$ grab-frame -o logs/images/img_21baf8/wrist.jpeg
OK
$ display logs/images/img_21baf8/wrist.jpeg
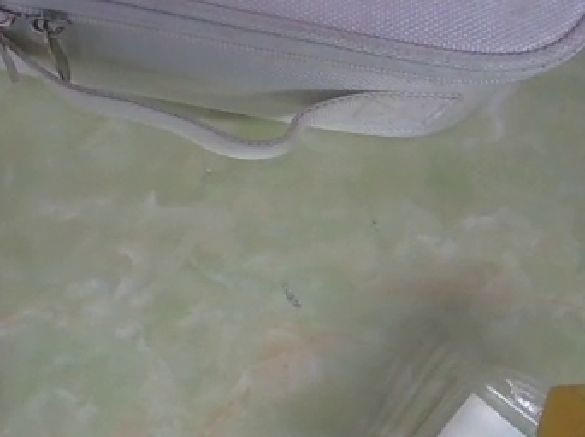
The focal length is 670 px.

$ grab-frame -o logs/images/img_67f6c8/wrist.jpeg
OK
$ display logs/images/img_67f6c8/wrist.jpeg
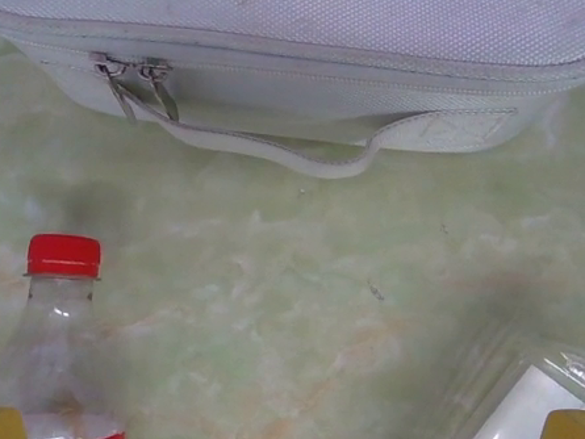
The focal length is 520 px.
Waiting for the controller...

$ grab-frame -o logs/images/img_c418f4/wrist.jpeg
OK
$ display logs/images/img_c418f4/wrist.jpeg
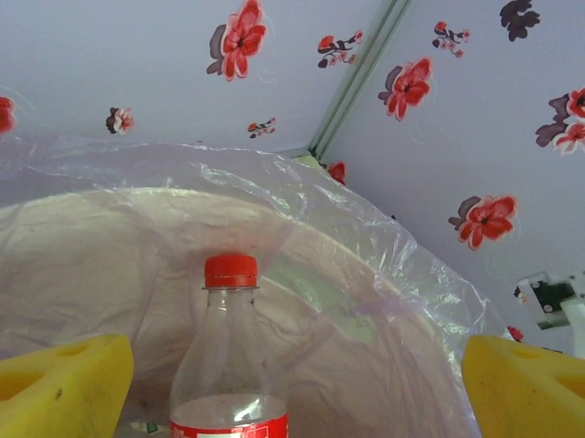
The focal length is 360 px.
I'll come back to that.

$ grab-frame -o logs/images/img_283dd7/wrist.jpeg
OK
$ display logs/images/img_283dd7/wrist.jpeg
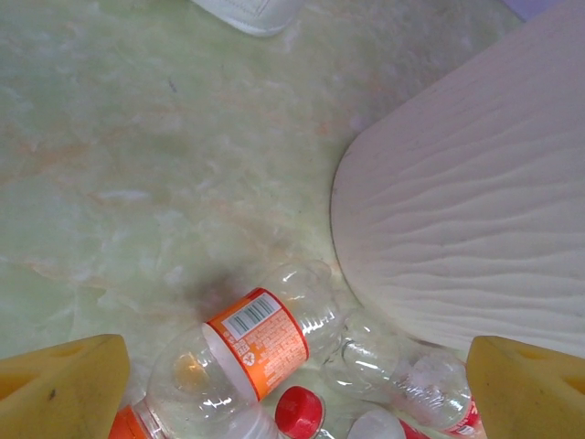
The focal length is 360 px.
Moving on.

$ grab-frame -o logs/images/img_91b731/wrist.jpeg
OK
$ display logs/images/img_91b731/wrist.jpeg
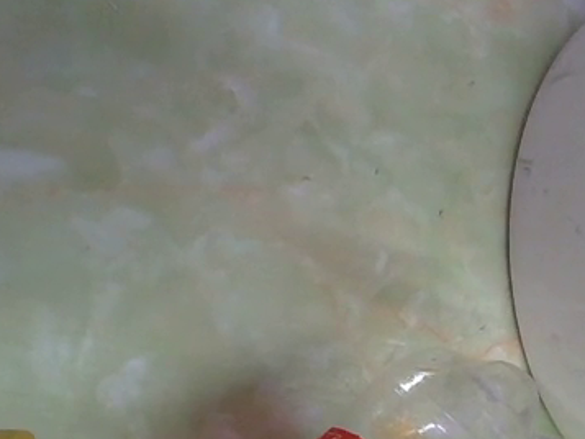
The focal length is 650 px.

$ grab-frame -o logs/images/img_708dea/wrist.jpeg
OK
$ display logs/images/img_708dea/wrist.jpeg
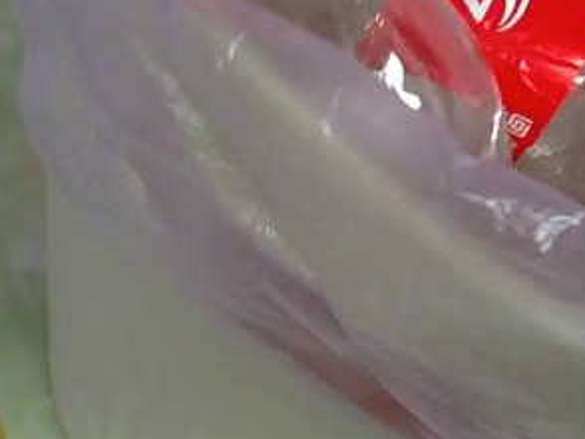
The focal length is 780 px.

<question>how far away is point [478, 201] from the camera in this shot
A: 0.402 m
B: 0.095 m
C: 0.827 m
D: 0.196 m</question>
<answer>B</answer>
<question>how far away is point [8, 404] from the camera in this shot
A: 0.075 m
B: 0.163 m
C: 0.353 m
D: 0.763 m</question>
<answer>C</answer>
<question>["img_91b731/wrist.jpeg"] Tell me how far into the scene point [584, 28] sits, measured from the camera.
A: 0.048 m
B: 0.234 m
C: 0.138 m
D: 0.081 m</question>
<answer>B</answer>
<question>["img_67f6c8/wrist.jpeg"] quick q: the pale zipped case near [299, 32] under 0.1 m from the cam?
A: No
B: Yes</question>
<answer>A</answer>
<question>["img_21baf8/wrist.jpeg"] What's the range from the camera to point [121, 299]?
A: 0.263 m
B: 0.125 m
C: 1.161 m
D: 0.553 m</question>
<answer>A</answer>
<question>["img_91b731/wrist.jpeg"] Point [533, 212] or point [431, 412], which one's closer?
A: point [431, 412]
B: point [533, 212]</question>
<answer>A</answer>
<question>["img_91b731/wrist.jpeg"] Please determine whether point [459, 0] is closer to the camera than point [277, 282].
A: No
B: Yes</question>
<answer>A</answer>
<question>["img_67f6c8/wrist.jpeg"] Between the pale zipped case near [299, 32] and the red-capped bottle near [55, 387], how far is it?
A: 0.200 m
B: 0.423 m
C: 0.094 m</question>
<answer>A</answer>
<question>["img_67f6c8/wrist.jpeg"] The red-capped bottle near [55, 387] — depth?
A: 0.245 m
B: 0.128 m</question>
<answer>A</answer>
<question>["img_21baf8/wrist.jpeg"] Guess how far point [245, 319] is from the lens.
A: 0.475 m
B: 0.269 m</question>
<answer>B</answer>
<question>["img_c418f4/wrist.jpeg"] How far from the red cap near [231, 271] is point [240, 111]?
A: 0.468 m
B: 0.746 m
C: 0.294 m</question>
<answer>A</answer>
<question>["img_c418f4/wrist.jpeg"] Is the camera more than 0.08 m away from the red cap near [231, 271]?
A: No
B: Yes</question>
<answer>B</answer>
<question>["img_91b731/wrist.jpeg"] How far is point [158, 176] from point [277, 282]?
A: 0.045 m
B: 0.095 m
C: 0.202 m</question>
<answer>A</answer>
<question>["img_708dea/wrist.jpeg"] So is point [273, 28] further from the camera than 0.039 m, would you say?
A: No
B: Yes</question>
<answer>B</answer>
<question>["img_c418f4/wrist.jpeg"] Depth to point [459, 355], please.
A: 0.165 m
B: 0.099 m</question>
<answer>A</answer>
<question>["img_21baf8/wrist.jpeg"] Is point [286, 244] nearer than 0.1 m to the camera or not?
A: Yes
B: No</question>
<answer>B</answer>
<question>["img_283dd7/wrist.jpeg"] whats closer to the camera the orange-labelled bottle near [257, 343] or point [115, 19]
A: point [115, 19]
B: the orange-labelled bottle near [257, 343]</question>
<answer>B</answer>
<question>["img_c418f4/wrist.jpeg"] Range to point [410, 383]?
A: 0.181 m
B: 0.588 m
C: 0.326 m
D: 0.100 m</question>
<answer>A</answer>
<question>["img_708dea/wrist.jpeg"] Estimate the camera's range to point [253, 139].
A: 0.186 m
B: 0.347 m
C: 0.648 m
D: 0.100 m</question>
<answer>D</answer>
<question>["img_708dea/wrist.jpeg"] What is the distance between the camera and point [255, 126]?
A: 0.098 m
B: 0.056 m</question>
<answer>A</answer>
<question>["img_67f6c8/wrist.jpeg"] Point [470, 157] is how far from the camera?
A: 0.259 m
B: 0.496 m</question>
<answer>A</answer>
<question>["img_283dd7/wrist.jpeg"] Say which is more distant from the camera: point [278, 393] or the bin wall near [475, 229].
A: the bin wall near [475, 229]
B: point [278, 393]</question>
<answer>B</answer>
